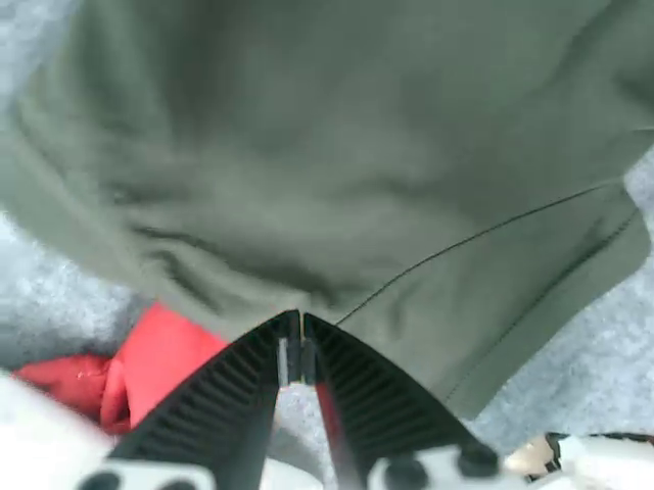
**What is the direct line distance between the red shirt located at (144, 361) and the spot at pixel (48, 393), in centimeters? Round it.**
5

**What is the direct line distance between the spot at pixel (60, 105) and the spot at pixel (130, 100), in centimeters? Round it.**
2

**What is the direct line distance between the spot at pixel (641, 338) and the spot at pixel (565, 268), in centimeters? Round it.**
6

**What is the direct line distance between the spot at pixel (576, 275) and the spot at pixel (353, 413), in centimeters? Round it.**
14

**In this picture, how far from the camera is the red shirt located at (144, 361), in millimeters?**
168

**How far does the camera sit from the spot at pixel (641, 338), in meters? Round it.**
0.21

